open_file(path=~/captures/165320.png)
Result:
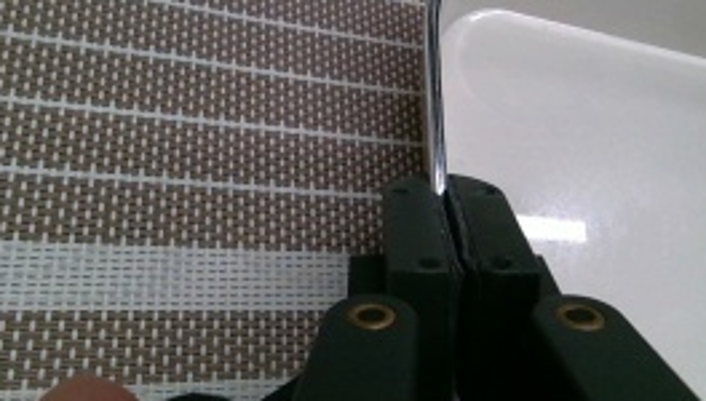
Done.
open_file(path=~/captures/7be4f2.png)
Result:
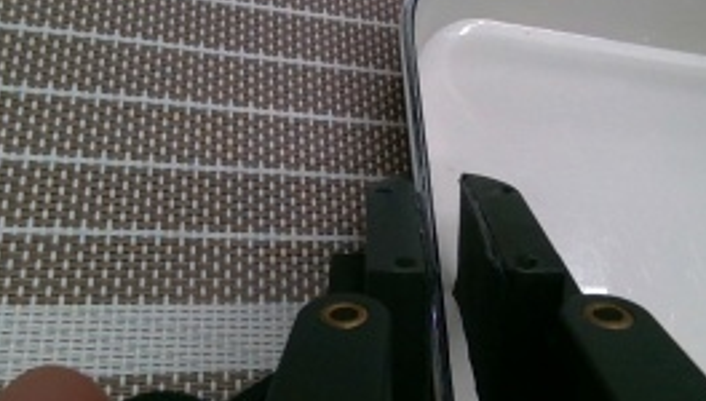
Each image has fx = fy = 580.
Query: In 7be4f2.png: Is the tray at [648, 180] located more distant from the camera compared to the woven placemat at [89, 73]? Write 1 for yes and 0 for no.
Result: 1
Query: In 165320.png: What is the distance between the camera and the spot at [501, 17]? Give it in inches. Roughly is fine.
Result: 6 in
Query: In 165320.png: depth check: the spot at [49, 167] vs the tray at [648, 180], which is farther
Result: the tray at [648, 180]
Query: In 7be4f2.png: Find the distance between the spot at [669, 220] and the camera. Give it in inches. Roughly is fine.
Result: 5 in
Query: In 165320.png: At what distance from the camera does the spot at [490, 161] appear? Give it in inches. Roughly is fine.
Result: 5 in
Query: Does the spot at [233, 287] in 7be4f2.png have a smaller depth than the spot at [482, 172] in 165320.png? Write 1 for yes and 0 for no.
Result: 1
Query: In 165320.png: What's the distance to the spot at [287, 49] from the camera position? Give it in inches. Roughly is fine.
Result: 5 in
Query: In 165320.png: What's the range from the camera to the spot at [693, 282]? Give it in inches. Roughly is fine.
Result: 6 in
